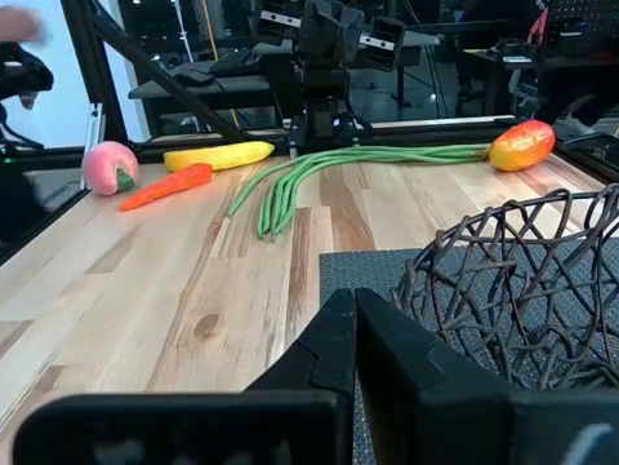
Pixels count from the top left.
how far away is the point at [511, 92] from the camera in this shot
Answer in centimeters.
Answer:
The depth is 332.1 cm.
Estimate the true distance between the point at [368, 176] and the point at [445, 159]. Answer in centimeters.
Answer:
I get 13.3 cm.
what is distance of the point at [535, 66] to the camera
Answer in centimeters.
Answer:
Estimated at 213.1 cm.
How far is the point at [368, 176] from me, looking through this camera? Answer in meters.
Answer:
I'd estimate 0.610 m.
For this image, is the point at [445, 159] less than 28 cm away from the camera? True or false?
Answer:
False
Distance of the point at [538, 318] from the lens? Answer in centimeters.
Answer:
Roughly 31.9 cm from the viewpoint.
